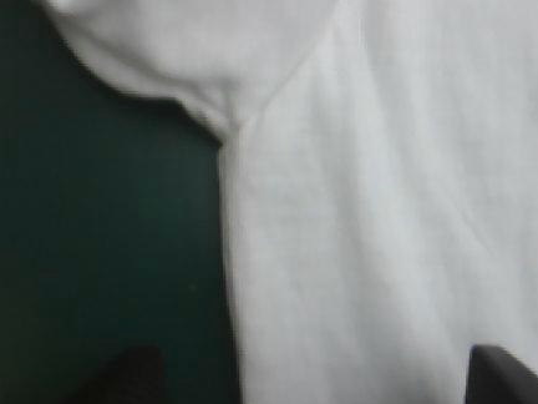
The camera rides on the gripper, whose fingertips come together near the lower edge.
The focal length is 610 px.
fingertip approach offset of the sleeve at (193, 34): 3 centimetres
L/R of the sleeve at (193, 34) w.r.t. gripper: left
the sleeve at (193, 34) vertical offset from gripper line, gripper frame: up: 6 centimetres
